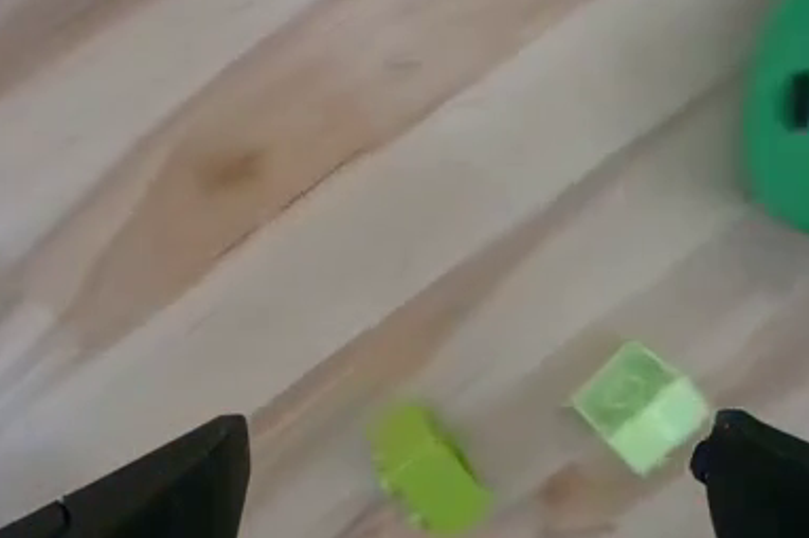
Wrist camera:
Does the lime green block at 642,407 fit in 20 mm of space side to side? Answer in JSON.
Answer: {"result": false}
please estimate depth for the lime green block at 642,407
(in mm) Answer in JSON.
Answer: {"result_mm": 217}
